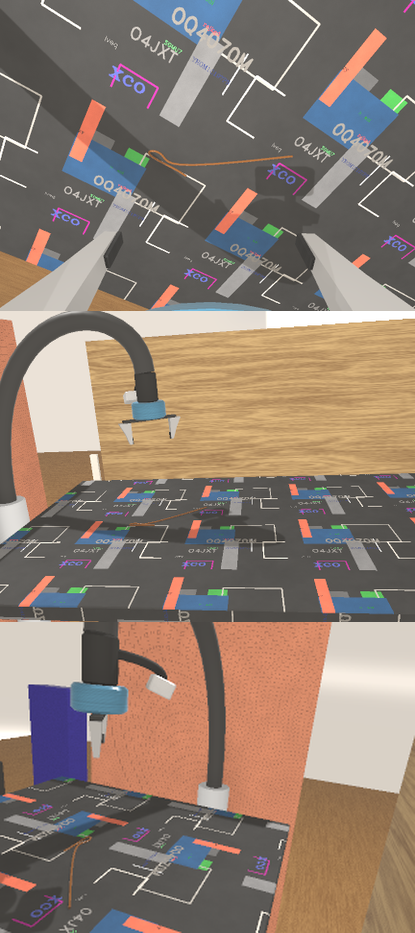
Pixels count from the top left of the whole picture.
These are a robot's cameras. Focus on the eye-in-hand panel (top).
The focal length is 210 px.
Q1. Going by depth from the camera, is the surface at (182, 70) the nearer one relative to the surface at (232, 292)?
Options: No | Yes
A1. Yes

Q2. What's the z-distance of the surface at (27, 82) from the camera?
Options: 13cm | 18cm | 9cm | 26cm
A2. 26cm

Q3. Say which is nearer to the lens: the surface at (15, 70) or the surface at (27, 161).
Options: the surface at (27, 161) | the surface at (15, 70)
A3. the surface at (15, 70)

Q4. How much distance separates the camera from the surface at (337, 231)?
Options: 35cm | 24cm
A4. 35cm

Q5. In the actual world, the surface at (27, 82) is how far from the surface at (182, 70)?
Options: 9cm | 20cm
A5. 20cm

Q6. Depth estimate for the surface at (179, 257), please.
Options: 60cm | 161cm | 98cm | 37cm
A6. 37cm

